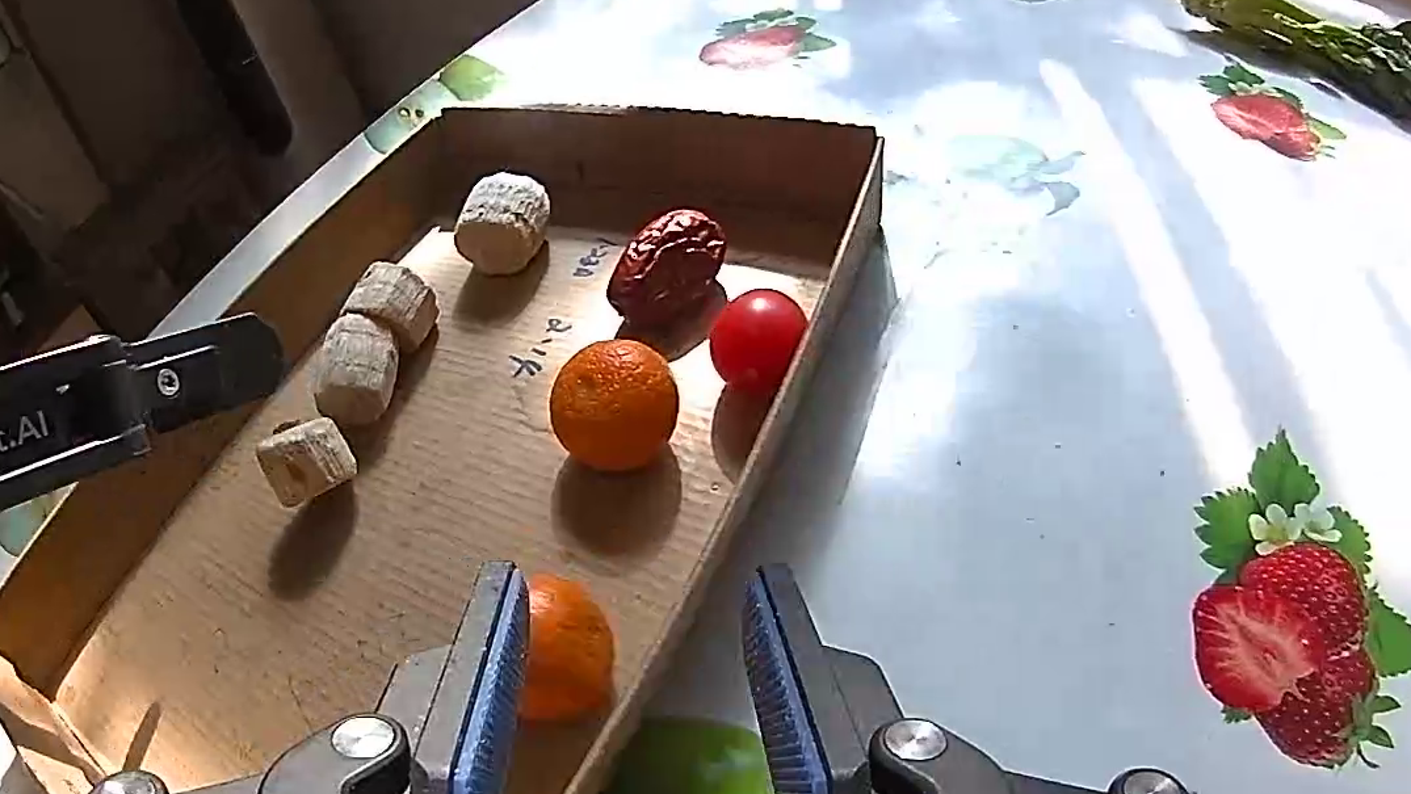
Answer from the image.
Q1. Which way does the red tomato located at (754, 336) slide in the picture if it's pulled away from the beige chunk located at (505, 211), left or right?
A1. right

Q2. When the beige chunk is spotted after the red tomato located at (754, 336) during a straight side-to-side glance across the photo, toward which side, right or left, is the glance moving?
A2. left

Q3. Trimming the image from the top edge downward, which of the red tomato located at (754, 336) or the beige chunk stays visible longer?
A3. the red tomato

